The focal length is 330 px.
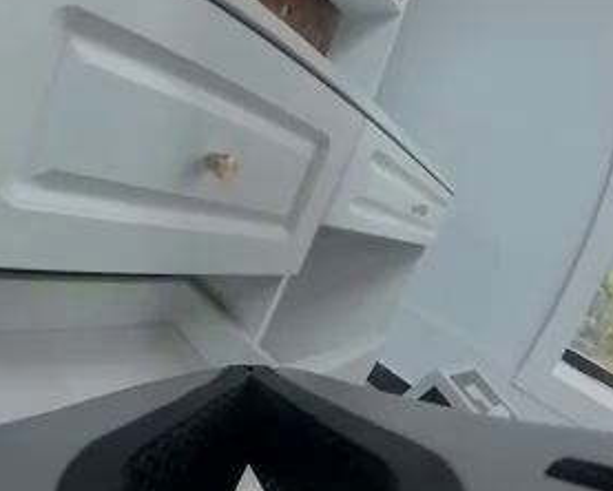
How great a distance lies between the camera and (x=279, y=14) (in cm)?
95.3

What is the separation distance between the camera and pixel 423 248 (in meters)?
0.934

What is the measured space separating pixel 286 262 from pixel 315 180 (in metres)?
0.102

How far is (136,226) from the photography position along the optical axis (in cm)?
22.4

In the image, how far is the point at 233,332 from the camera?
445 mm

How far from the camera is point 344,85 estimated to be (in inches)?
12.93

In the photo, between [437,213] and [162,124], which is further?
[437,213]

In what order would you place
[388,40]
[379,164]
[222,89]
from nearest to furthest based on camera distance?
[222,89]
[379,164]
[388,40]

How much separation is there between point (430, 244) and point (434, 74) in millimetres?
728

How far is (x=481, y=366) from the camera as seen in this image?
43.50 inches

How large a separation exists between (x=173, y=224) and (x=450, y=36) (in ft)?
4.487

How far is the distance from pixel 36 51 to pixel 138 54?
62 mm

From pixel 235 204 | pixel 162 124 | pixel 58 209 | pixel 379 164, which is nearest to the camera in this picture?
pixel 58 209

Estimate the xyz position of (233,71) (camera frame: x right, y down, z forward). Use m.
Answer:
(-0.052, -0.130, 0.225)

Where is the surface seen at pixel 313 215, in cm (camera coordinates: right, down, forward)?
(0.8, -3.5, 39.4)

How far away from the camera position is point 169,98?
0.650 ft

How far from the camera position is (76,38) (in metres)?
0.136

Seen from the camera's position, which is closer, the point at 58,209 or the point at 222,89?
the point at 58,209

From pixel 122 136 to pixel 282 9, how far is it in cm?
104.4

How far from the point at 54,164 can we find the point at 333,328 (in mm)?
1006

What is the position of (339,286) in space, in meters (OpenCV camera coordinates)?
(0.105, 0.128, 1.068)

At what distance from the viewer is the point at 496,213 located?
3.580 ft

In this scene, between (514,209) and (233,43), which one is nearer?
(233,43)
